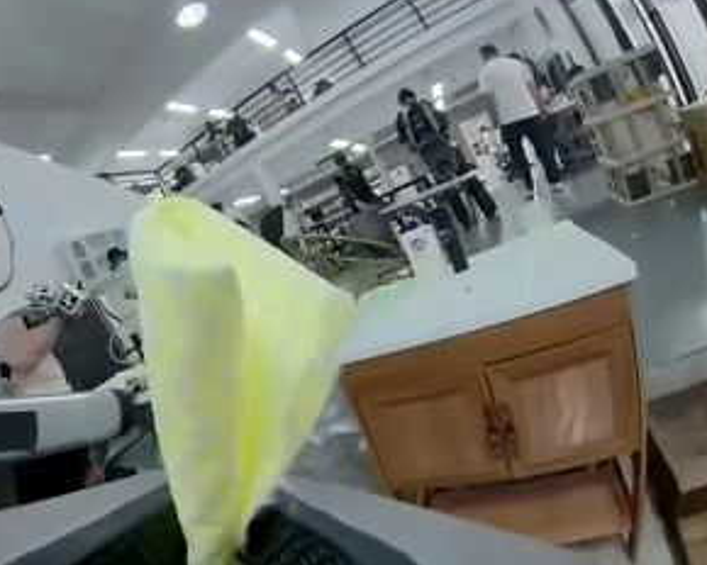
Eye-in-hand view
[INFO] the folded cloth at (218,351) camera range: 7 cm
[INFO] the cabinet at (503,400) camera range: 71 cm
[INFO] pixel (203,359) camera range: 7 cm
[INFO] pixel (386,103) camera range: 590 cm
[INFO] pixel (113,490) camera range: 7 cm
